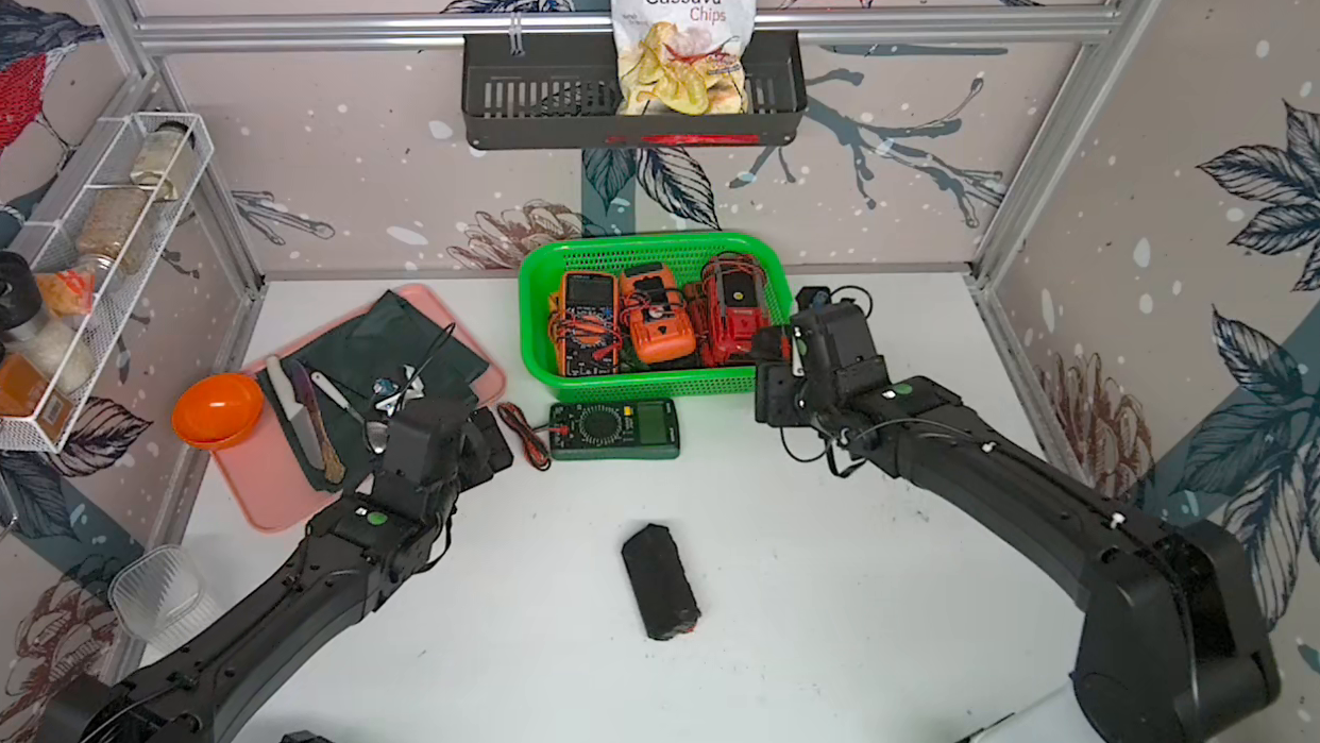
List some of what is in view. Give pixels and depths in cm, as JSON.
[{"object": "black rectangular case", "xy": [667, 603], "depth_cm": 87.0}, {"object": "small orange-black multimeter", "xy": [585, 308], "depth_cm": 105.9}, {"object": "large orange multimeter", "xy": [660, 325], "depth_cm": 104.5}, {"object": "clear plastic cup", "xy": [147, 593], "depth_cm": 93.5}, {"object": "white wire spice rack", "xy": [57, 294], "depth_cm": 69.5}, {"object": "knife on cutting board", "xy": [293, 385], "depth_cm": 108.5}]
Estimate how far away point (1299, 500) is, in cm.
74.0
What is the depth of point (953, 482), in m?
0.58
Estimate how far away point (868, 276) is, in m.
1.25
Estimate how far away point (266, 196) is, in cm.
117.7
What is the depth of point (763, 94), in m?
0.96
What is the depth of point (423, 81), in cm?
101.8
